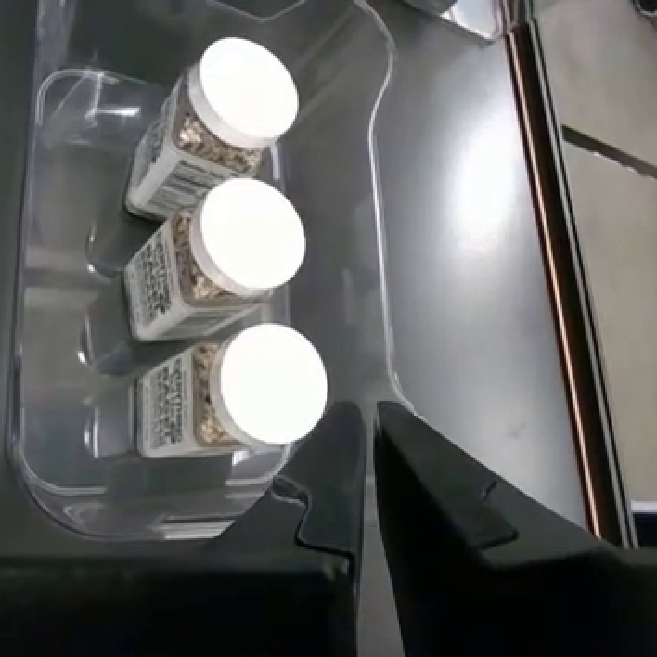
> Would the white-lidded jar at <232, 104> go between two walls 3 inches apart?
Yep
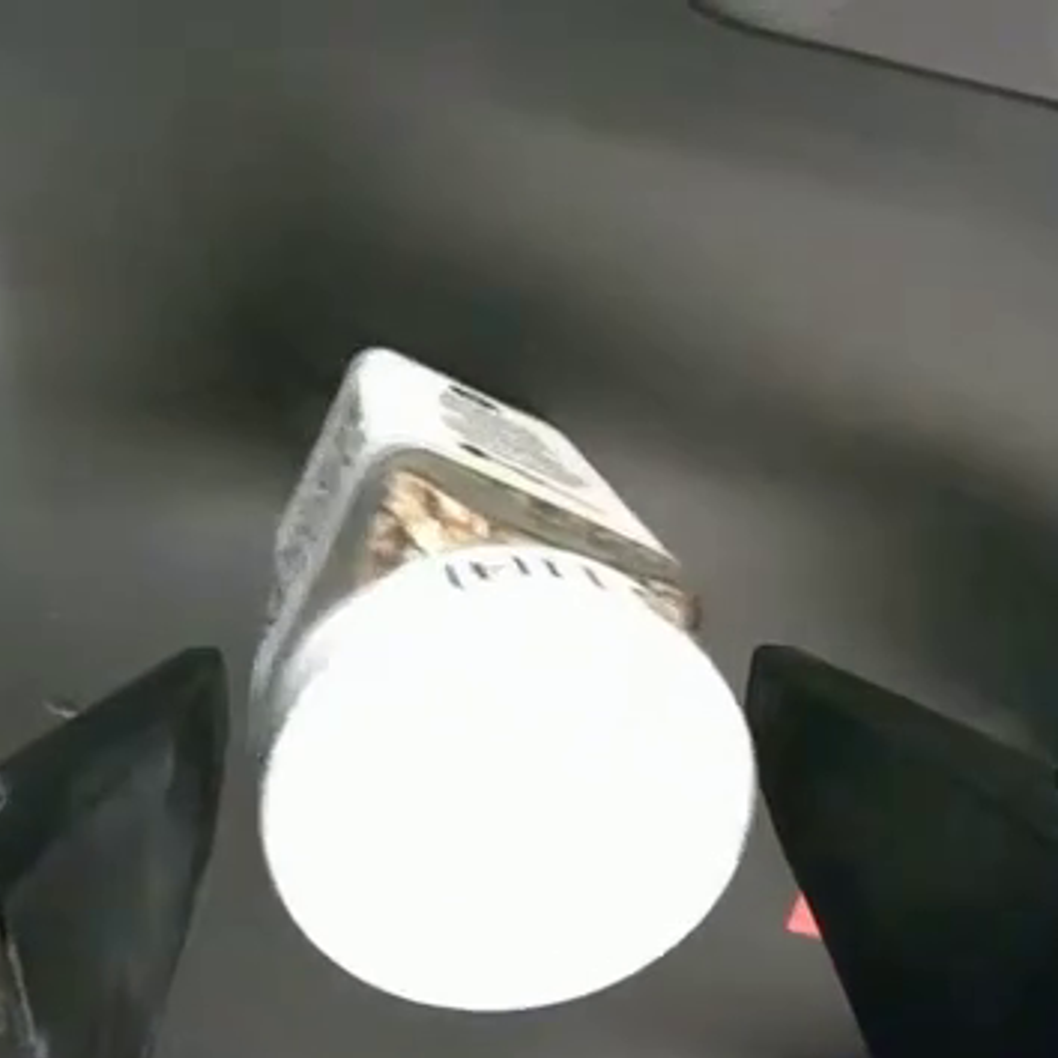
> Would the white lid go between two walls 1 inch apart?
Nope
